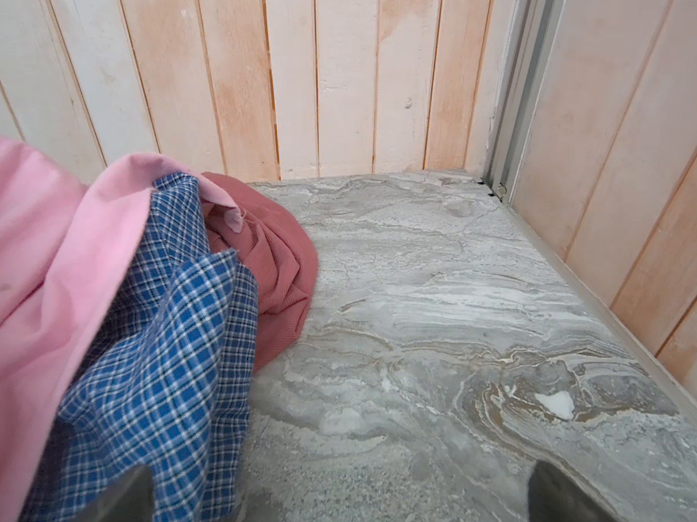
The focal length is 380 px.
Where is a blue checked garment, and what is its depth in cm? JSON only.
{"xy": [153, 404], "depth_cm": 12.7}
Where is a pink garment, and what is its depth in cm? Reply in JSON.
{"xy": [4, 249], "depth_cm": 18.2}
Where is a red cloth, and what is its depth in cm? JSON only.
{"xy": [275, 246], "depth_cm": 30.3}
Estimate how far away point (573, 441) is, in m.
0.209
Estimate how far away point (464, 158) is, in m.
0.480
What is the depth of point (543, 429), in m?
0.214
